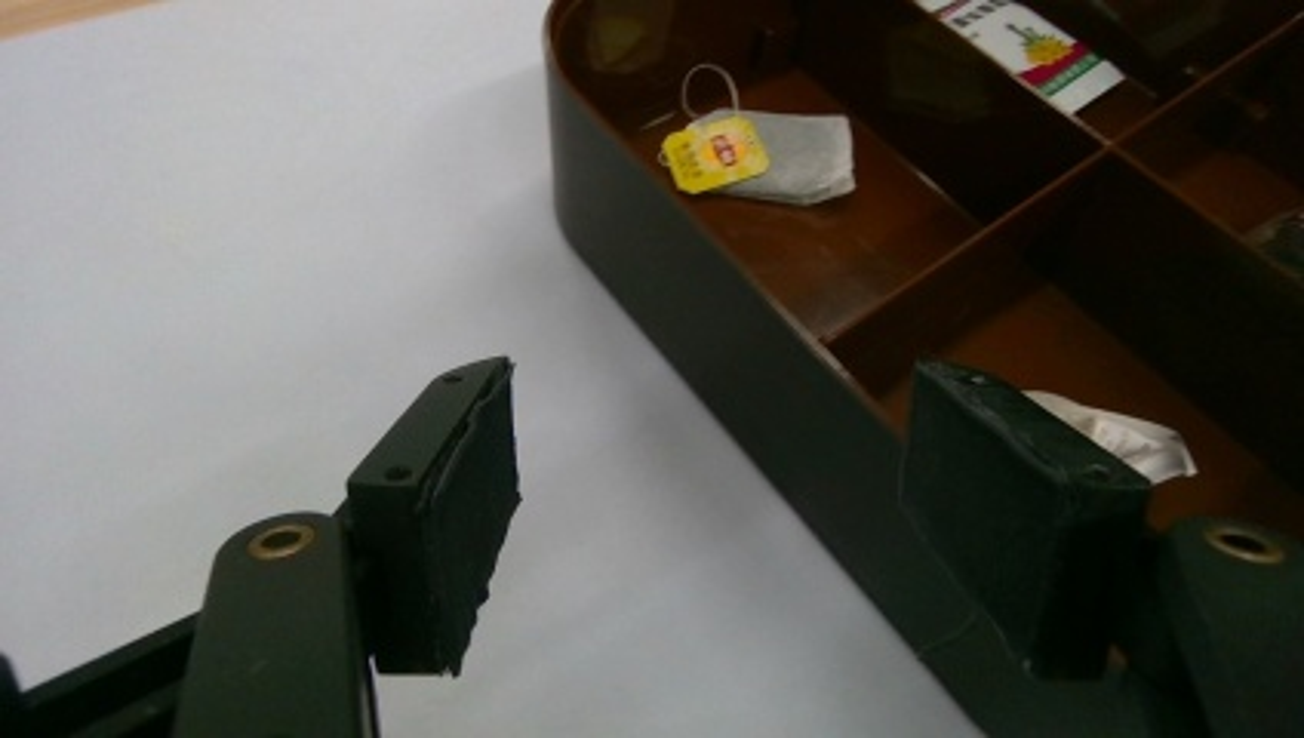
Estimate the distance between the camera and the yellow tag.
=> 0.227 m.
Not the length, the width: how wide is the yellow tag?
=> 0.032 m.
